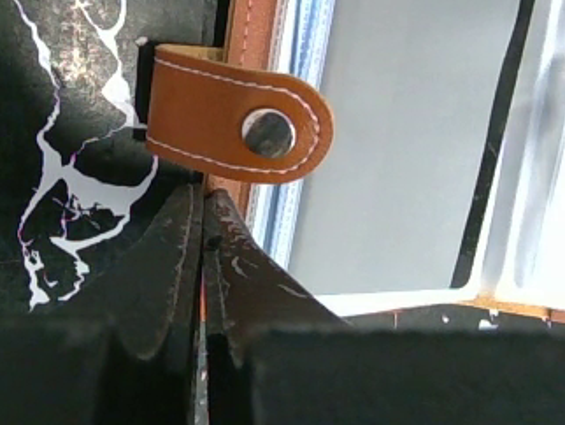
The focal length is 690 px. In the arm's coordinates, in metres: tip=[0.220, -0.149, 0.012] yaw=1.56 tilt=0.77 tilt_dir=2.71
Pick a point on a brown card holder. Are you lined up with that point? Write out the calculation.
Brown card holder: pixel (204, 90)
Going straight down, the gripper lands at: (194, 199)
Error right in the picture ≈ -0.005 m
Error up in the picture ≈ 0.028 m
Picture right, in the arm's axes = (cos(yaw), sin(yaw)) = (cos(1.56), sin(1.56)) = (0.011, 1.000)
Picture up, in the arm's axes = (-sin(yaw), cos(yaw)) = (-1.000, 0.011)
Move = error right × picture right + error up × picture up = -0.005 × (0.011, 1.000) + 0.028 × (-1.000, 0.011) = (-0.028, -0.005) m
Goal = tip + move = (0.220, -0.149) + (-0.028, -0.005) = (0.192, -0.154) m
Length of the move = √((-0.028)² + (-0.005)²) = 0.028 m
Lined up (within 0.02 m)? 0.028 ≥ 0.02, so no
